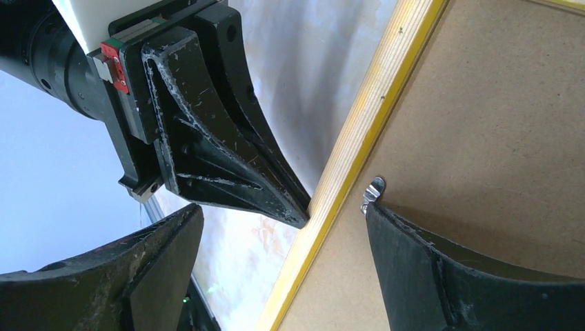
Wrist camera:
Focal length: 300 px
is pixel x=92, y=252 nearer to camera compared to pixel x=174, y=255 -> yep
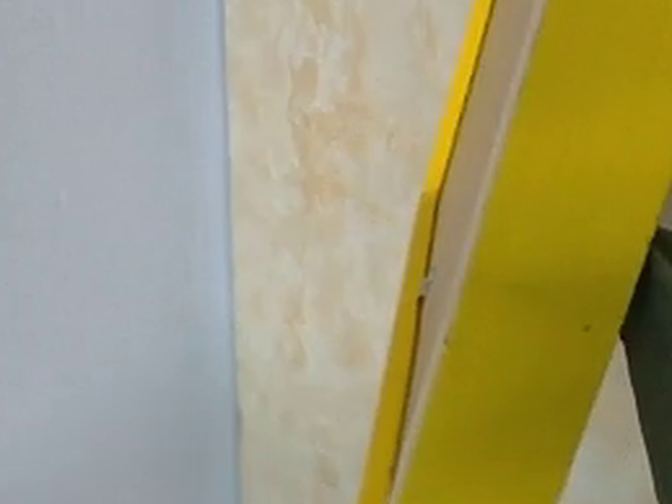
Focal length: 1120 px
is pixel x=520, y=183 nearer to camera compared to pixel x=115, y=414 -> yep
